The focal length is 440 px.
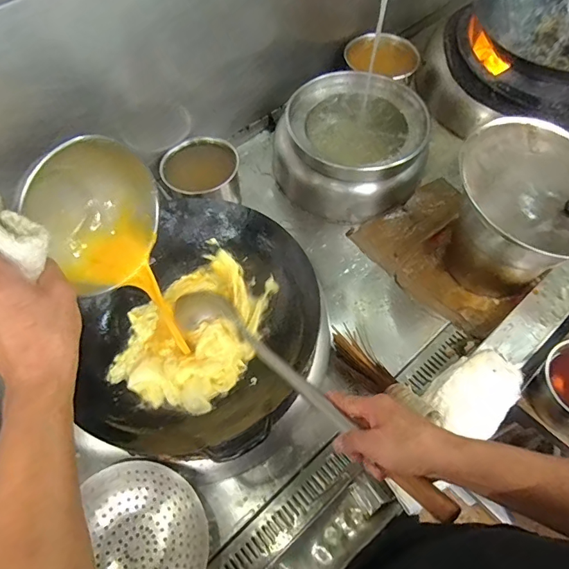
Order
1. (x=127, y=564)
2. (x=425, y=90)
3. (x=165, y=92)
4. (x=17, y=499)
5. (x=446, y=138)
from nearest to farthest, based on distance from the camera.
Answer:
1. (x=17, y=499)
2. (x=127, y=564)
3. (x=165, y=92)
4. (x=446, y=138)
5. (x=425, y=90)

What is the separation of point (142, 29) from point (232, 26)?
20.3cm

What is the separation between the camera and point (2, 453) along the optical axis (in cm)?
32.1

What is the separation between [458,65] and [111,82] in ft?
2.926

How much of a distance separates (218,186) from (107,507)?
2.279ft

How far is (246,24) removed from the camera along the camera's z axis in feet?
3.354

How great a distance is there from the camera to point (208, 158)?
103.2cm

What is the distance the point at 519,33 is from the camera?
126.9 centimetres

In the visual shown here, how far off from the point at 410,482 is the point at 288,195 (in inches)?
31.37

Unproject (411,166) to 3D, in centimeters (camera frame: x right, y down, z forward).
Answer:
(30.2, -28.2, 104.5)

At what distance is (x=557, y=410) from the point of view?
2.662ft

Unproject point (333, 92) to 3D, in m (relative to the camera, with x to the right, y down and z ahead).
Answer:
(0.119, -0.466, 1.065)

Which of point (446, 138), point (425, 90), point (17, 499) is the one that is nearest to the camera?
point (17, 499)

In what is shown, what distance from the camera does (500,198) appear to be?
0.823 m

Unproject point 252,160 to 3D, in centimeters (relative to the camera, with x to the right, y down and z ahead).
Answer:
(-8.7, -33.7, 119.7)

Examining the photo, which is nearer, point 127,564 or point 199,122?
point 127,564

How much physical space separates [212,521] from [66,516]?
50.2cm

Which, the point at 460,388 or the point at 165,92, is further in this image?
the point at 165,92

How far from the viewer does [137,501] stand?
0.732m

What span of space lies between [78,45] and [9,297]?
70.5cm

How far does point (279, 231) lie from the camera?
80.1cm

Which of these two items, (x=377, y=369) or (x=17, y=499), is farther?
(x=377, y=369)

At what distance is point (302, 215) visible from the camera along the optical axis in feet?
3.623
